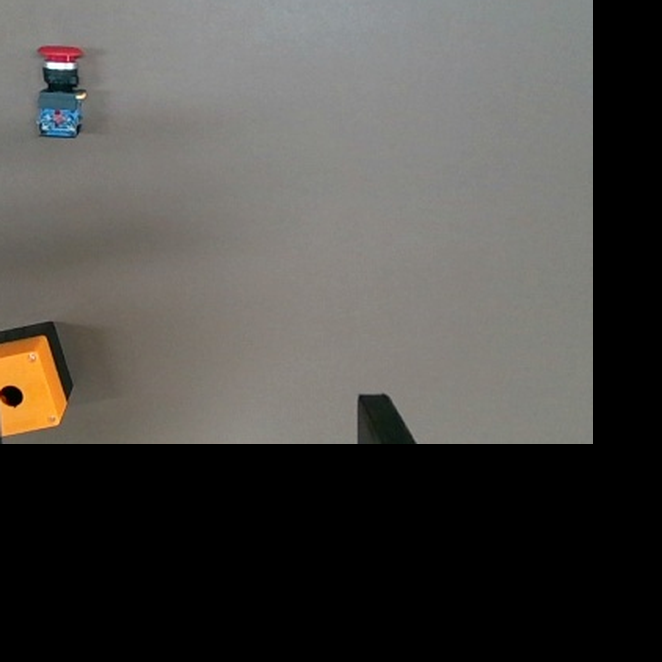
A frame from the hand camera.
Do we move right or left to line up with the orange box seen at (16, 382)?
left

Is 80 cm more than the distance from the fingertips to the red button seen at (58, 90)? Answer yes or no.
yes

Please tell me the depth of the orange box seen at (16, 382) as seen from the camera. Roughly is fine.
roughly 55 cm

